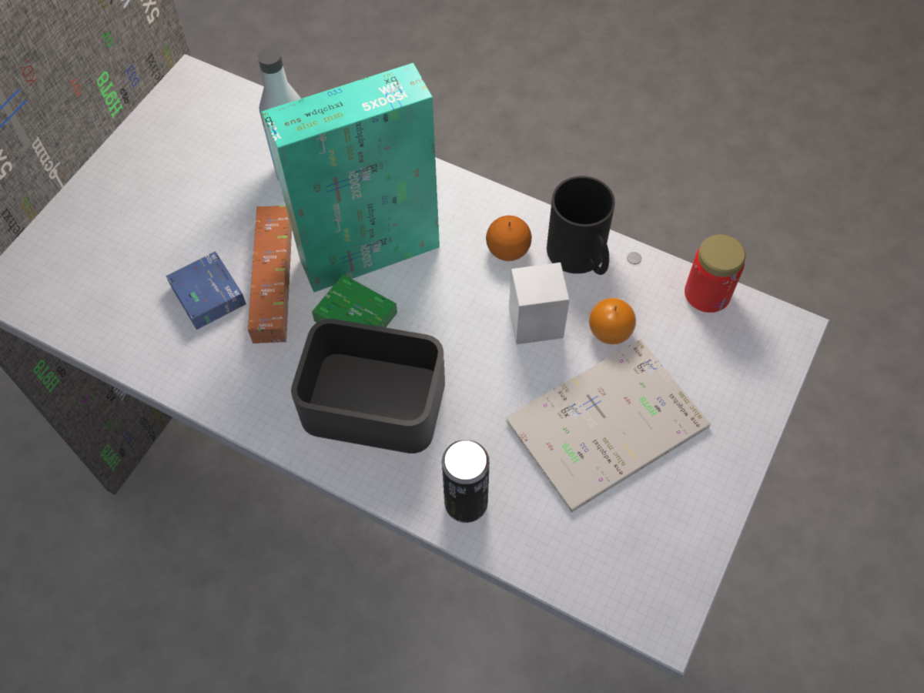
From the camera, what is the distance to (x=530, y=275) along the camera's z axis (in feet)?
4.189

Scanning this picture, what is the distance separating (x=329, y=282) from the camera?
1377 mm

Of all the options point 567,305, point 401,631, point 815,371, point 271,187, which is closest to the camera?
point 567,305

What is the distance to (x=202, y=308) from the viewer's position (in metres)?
1.337

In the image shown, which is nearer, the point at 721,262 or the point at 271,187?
the point at 721,262

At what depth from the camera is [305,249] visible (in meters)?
1.292

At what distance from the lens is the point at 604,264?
1.320 metres

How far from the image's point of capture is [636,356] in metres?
1.316

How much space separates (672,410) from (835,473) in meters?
0.887

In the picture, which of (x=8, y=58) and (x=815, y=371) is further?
(x=815, y=371)

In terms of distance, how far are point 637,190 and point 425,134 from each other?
124.5 cm

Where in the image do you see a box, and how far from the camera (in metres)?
(355, 304), 1.340 metres

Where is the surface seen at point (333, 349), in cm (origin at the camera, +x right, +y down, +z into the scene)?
(-16.9, 0.4, 131.8)

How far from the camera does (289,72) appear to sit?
8.371 feet

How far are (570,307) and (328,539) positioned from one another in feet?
2.712

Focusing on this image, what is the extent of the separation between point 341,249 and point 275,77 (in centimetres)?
23.6

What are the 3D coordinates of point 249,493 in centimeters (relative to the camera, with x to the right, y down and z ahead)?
(-42.2, 29.2, 199.4)

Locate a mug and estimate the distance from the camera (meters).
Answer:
[580, 239], 1.322 meters

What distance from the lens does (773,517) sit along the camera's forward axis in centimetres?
196.1
